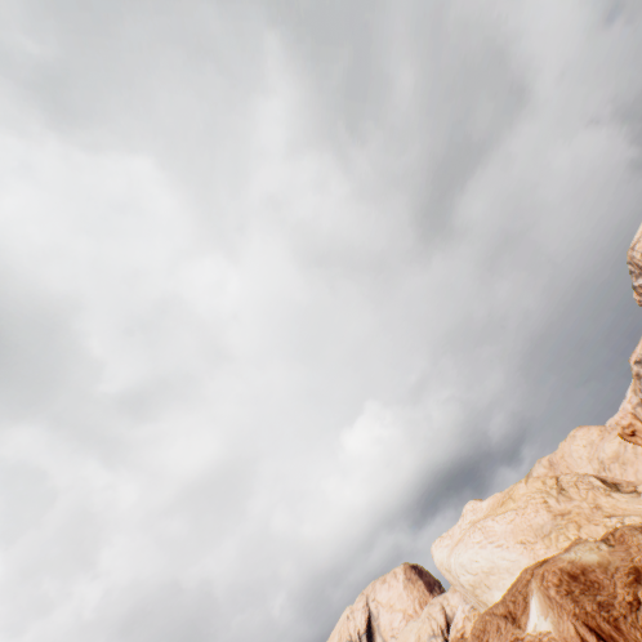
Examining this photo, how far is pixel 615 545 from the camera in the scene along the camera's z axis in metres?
20.3

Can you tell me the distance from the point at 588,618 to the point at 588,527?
38.2ft

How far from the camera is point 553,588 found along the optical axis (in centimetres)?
1904

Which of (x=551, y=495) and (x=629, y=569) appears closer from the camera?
(x=629, y=569)

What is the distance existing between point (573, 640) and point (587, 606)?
1.66 meters

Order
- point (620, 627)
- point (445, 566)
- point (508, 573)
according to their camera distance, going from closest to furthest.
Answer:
1. point (620, 627)
2. point (508, 573)
3. point (445, 566)

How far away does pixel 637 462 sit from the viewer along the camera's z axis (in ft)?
178

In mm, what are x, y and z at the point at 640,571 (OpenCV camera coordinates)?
(15642, 12223, 19079)

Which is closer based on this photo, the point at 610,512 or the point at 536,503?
the point at 610,512

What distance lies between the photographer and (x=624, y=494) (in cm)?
2772

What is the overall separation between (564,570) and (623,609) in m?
2.60

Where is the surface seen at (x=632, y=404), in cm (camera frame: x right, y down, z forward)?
(4194, 1116, 5230)

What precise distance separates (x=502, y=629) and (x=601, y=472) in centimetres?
5301

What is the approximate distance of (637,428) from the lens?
53.1 m

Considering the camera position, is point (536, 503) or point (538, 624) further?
point (536, 503)

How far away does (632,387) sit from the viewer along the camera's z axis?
53762mm

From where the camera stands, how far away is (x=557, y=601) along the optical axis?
1855 cm

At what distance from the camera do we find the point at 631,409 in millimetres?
52530

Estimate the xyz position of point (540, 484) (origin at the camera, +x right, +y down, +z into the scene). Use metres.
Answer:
(17.07, 12.55, 30.62)

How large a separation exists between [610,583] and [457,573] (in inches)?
631

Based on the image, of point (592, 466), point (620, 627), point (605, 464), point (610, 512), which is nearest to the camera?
point (620, 627)

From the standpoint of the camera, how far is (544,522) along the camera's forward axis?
1132 inches

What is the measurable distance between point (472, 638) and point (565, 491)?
12.9 metres
